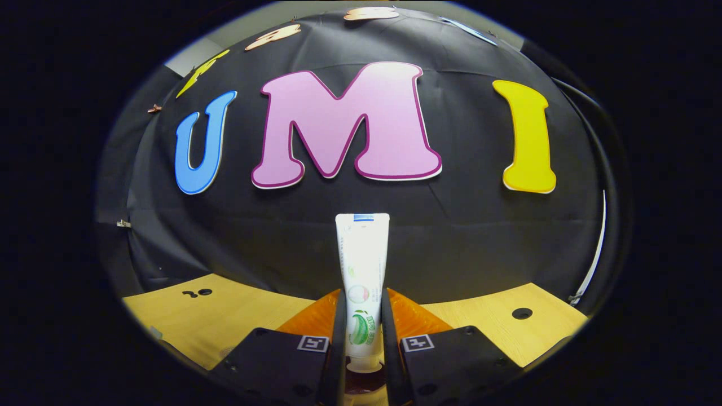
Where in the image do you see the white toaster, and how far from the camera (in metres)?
There isn't a white toaster in this view.

Check which of point x=436, y=335 and point x=214, y=253 is farther from the camera.
Point x=214, y=253

Is point x=377, y=162 in excess of 0.23 m from the lens?
Yes

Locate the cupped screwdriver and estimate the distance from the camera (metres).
The camera can't see the cupped screwdriver from here.

Give an estimate of the distance between point x=434, y=272 and the toothpaste located at x=362, y=264.
Approx. 0.286 m

